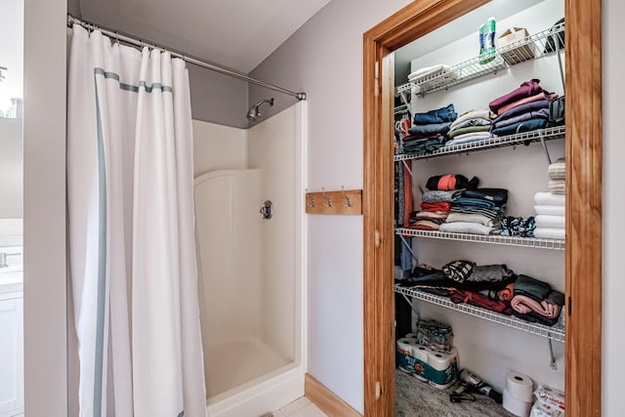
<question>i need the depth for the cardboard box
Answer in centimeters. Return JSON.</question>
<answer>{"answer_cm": 176}</answer>
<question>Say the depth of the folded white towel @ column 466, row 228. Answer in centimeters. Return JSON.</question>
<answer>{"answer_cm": 178}</answer>
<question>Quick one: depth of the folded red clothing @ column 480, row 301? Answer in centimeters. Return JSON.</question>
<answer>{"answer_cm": 173}</answer>
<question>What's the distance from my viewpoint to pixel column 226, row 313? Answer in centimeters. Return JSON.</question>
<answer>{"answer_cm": 240}</answer>
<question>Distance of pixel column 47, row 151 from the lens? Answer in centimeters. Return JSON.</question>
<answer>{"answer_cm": 115}</answer>
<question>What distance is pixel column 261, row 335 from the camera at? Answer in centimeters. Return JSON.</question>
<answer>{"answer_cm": 242}</answer>
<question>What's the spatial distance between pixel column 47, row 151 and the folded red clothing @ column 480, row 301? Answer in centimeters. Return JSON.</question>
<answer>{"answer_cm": 204}</answer>
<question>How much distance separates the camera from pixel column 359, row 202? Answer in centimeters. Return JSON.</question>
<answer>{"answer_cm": 162}</answer>
